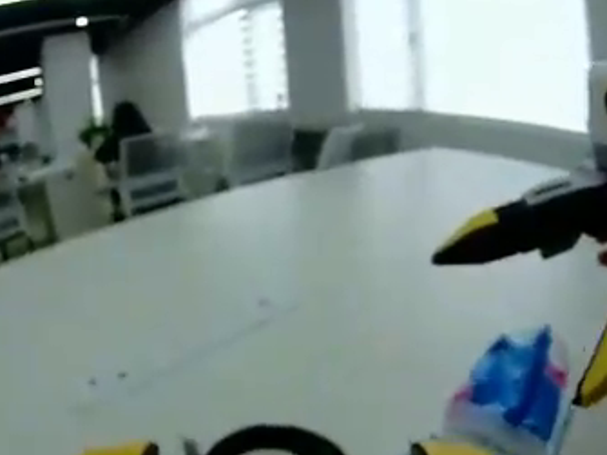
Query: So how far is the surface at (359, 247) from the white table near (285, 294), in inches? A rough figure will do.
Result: 8
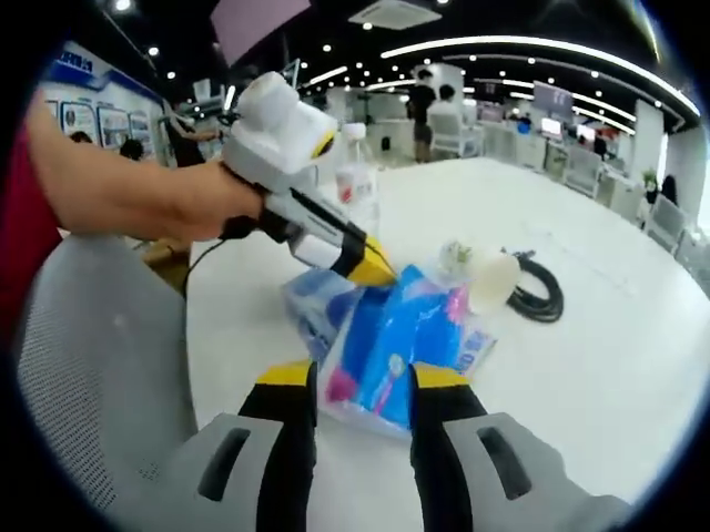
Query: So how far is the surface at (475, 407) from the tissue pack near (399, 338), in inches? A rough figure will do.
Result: 4
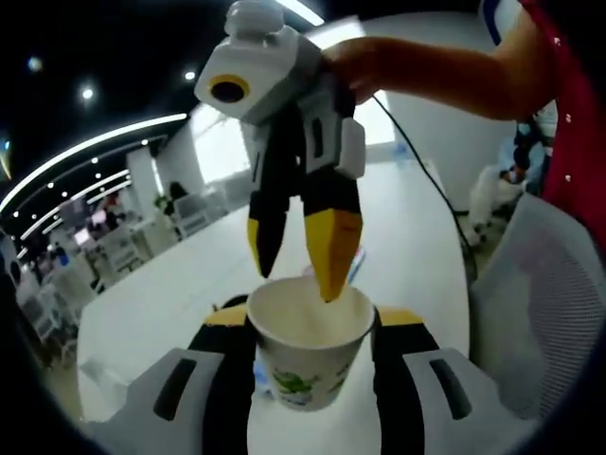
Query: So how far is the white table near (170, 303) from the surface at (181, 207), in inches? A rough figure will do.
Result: 91
